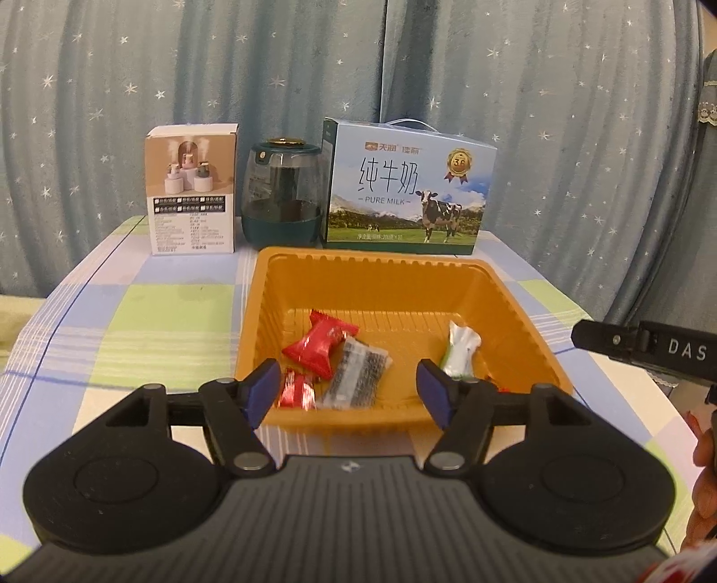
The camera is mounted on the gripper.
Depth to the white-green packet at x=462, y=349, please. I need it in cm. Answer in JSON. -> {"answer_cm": 31.9}
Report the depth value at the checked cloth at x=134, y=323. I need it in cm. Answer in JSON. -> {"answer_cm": 32.0}
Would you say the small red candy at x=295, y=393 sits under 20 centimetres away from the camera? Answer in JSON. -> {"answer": false}
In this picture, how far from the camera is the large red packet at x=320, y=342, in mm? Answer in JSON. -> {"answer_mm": 299}
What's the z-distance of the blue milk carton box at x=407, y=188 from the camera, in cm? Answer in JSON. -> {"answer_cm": 49.8}
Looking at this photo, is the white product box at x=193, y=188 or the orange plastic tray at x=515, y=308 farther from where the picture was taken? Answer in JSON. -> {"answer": "white product box"}
